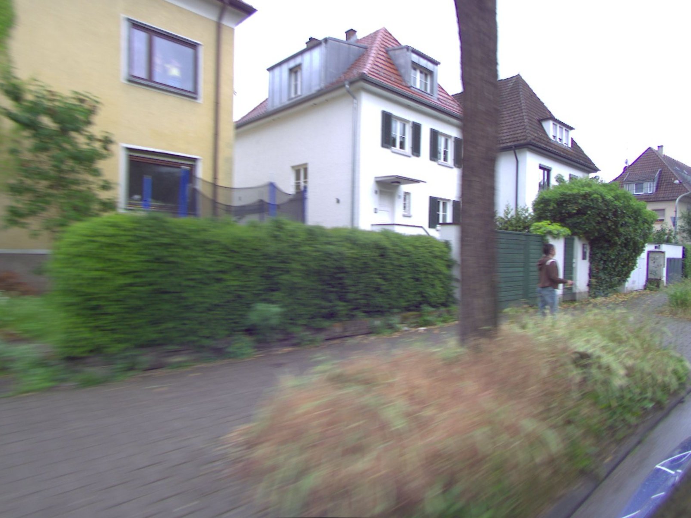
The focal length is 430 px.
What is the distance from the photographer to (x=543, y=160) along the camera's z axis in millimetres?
25165

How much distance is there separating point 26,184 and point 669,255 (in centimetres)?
2373

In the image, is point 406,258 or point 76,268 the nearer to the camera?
point 76,268

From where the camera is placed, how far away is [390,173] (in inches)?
651

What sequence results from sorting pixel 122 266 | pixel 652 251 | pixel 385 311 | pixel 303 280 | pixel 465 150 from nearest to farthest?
pixel 465 150
pixel 122 266
pixel 303 280
pixel 385 311
pixel 652 251

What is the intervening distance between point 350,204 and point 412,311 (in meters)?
8.48

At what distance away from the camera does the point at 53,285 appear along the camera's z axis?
4372mm

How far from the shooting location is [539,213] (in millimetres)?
13816

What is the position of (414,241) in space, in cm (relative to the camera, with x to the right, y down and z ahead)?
(128, -32, 813)

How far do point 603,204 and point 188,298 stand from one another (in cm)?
1183

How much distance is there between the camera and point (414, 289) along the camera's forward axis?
26.0ft

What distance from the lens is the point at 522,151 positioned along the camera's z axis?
24143 mm

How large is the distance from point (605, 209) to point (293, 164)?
11504 mm

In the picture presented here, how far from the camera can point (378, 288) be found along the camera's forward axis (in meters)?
7.38

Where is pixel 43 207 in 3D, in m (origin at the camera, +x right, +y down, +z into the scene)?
(-5.93, -0.98, 8.14)

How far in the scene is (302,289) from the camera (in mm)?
6112

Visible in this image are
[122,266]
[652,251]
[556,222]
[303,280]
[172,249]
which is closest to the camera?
[122,266]

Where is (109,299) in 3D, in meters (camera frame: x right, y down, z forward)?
(-2.50, 0.42, 4.41)

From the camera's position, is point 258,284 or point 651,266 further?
point 651,266

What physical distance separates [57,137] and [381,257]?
6280 mm

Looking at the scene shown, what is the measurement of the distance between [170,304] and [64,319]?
104cm

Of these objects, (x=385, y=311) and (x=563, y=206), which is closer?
(x=385, y=311)

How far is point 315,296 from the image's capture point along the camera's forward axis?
6.37m
